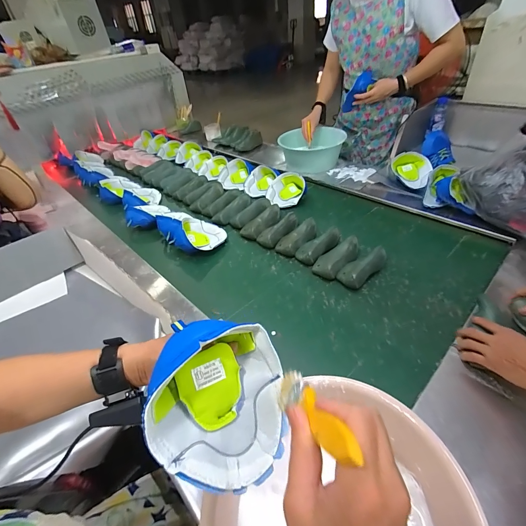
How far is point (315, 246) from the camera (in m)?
0.89
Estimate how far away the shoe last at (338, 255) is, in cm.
86.4
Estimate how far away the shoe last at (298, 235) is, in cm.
96.4
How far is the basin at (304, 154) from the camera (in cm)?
145.5
